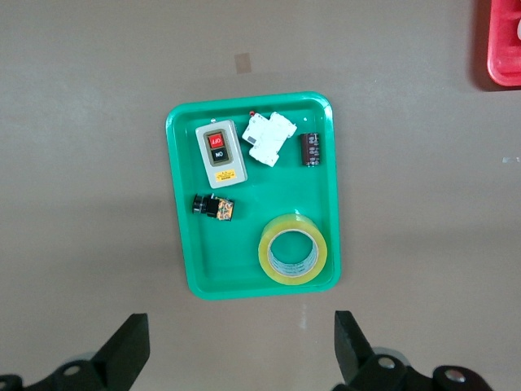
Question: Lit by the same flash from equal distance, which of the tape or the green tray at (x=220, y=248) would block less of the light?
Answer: the tape

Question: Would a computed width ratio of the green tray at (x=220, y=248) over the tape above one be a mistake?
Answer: no

